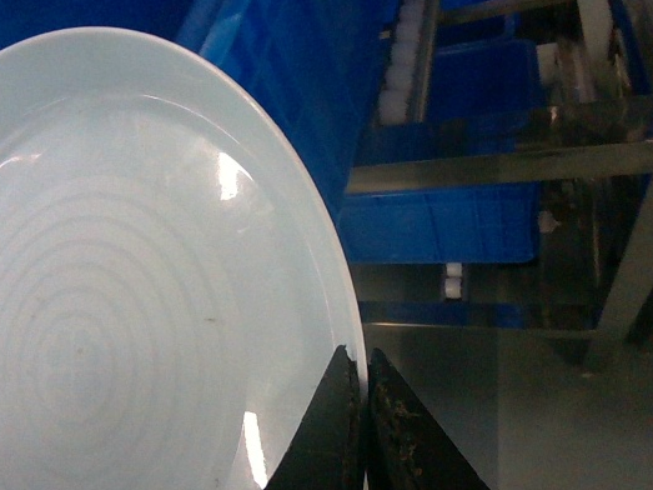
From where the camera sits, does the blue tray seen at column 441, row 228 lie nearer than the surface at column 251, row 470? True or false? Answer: false
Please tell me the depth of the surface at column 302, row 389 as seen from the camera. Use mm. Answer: 107 mm
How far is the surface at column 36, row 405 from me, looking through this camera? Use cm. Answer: 13.7 cm
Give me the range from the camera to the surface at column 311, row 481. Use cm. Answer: 6.5 cm
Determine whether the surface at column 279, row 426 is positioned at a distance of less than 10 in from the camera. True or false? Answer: true
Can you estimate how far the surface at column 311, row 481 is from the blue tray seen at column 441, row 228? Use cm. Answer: 73.3 cm
